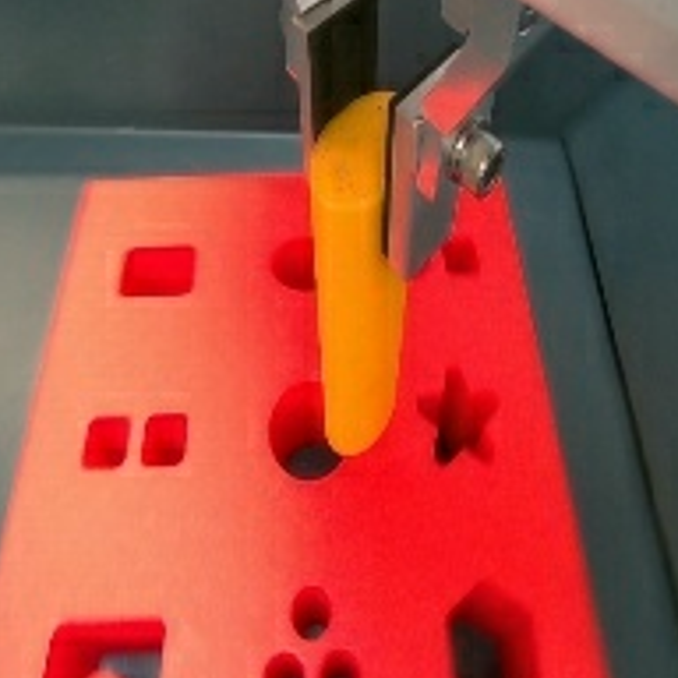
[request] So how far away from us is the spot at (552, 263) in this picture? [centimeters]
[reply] 34 centimeters.
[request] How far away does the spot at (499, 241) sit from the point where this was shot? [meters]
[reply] It's 0.29 meters away.
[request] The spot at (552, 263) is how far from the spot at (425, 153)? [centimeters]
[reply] Best guess: 26 centimeters.
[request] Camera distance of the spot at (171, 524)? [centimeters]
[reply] I'd estimate 22 centimeters.
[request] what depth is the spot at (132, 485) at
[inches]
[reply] 9 inches.
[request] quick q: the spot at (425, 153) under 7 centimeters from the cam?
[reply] No.
